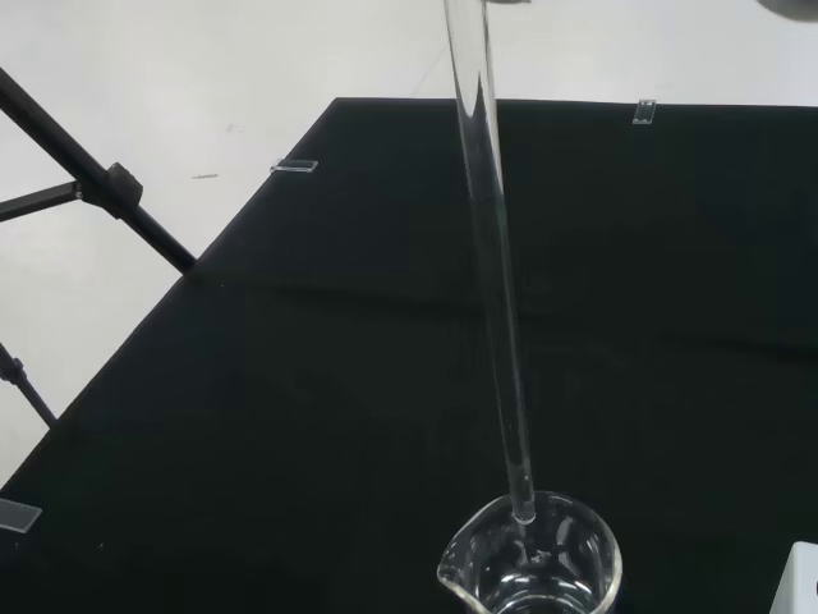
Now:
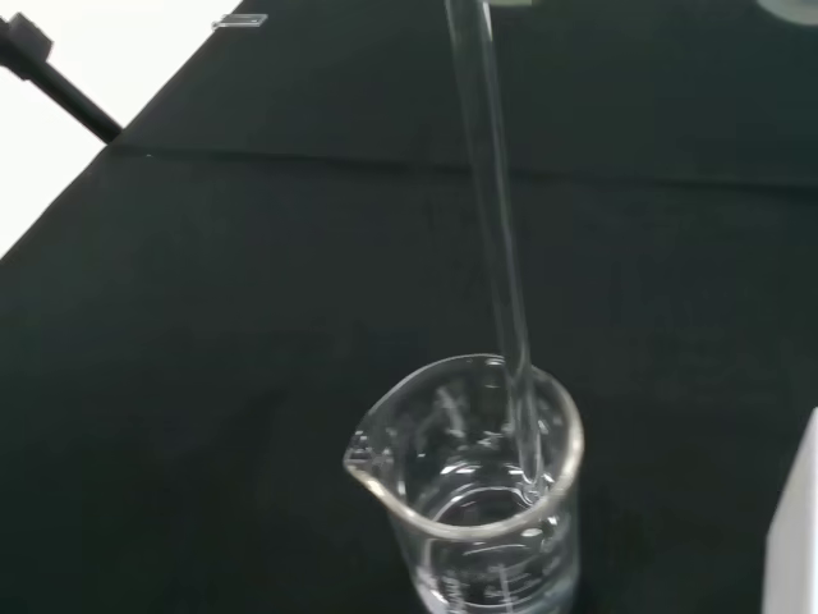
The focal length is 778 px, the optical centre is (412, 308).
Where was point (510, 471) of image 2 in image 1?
[559, 583]
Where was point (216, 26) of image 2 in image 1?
[273, 169]
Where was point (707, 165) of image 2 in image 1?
[701, 318]
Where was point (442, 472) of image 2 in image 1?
[503, 580]
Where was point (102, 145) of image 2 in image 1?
[180, 274]
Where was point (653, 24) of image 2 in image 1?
[652, 190]
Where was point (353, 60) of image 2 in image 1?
[396, 207]
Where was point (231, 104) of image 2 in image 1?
[292, 242]
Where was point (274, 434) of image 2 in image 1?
[347, 541]
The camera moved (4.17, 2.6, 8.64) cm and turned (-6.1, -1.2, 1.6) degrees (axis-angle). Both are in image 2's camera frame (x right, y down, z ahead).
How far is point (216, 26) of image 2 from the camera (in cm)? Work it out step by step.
In image 1: (273, 169)
Lens distortion: small
Corrected for the turn = (273, 169) rotated by (6.1, 1.2, -1.6) degrees = (281, 86)
Parallax in x = 281 − 216 = 65 px
Pixels from centre = 281 − 412 = -131 px
Depth = (focal length × move right − pixels from centre × move ahead) ÷ parallax = (778 × 4.17 − (-131) × 8.64) ÷ 65 = (3244.26 − (-1131.84)) ÷ 65 = 4376.1 ÷ 65 = 67.3 cm
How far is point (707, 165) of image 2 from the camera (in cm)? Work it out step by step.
In image 1: (701, 318)
Lens distortion: small
Corrected for the turn = (701, 318) rotated by (6.1, 1.2, -1.6) degrees = (720, 226)
Parallax in y = 226 − 165 = 61 px
Pixels from centre = 226 − 308 = -82 px
Depth = (focal length × move down − pixels from centre × move ahead) ÷ parallax = (778 × 2.6 − (-82) × 8.64) ÷ 61 = (2022.8 − (-708.48)) ÷ 61 = 2731.28 ÷ 61 = 44.8 cm
